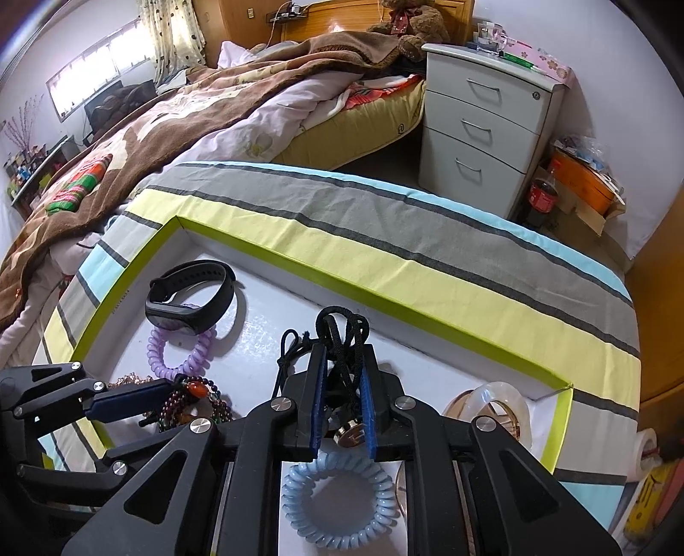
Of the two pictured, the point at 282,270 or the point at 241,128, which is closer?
the point at 282,270

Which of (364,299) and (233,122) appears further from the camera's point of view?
(233,122)

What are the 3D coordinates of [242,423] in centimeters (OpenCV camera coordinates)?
(-3.1, 4.4, 7.2)

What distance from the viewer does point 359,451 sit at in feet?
0.348

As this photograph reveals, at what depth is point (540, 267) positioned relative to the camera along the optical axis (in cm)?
15.4

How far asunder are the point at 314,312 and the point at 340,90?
2.415 feet

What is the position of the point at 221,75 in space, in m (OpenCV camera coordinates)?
(-0.608, -1.082, 0.917)

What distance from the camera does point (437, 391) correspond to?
0.395 feet

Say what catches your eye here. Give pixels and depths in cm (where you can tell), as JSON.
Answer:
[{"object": "grey three-drawer nightstand", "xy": [483, 124], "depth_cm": 57.8}, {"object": "red-labelled cola bottle", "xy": [543, 197], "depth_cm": 63.3}, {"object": "brown blanket", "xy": [179, 111], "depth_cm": 66.3}, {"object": "pale blue spiral hair tie", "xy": [337, 496]}]

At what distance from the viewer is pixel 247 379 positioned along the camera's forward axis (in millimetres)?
132

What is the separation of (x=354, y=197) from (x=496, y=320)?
0.459 ft

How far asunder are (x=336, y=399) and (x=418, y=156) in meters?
1.034

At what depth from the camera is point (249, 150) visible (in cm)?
46.3

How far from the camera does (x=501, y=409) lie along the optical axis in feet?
0.277

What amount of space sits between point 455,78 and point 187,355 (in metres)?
0.865

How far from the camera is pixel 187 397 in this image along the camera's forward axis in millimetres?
116

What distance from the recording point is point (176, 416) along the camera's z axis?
0.350ft

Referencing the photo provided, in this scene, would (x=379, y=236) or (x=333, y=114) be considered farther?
(x=333, y=114)
